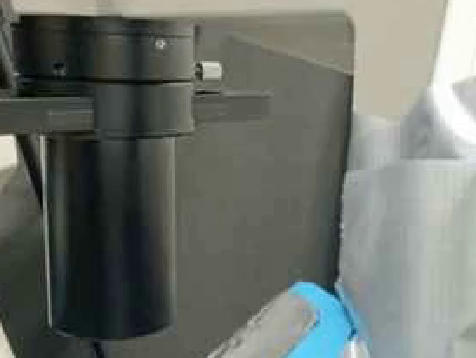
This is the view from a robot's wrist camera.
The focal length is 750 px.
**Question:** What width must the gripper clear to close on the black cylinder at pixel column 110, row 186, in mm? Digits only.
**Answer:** 42

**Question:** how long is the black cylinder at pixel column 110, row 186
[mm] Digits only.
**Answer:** 68

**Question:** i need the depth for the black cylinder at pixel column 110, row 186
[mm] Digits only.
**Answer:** 248

